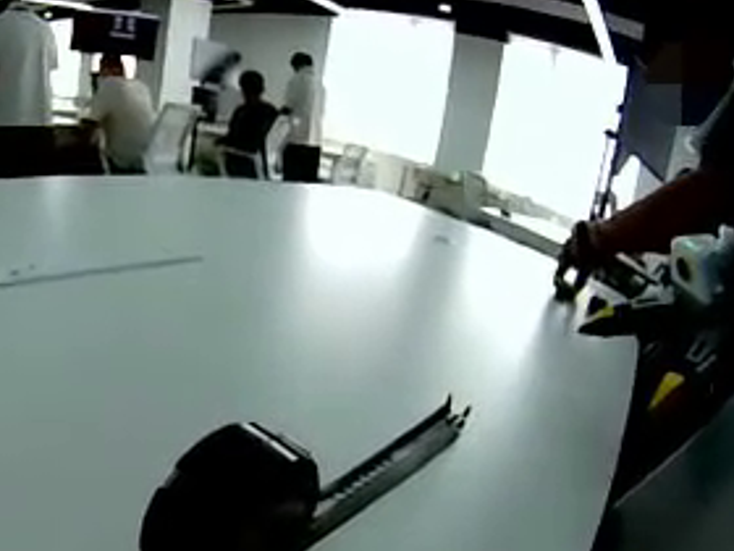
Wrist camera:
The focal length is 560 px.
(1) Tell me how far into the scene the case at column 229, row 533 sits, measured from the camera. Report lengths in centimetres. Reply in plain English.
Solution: Relative to the camera, the case at column 229, row 533 sits at a depth of 19.5cm.
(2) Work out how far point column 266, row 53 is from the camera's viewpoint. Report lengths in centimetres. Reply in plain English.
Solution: Point column 266, row 53 sits 663.9cm from the camera.
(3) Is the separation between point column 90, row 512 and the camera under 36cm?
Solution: Yes
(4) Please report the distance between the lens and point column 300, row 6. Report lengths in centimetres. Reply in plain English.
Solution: The camera sees point column 300, row 6 at a depth of 646.2cm.
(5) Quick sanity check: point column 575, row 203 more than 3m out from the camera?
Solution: Yes
